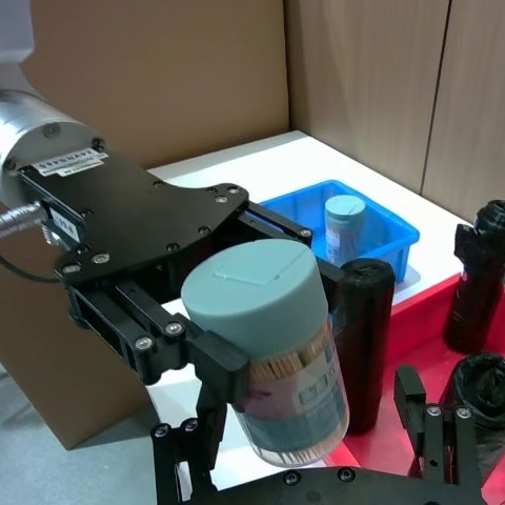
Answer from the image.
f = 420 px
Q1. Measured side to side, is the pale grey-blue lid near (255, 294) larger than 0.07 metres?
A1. no

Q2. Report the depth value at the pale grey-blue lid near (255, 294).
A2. approx. 13.0 centimetres

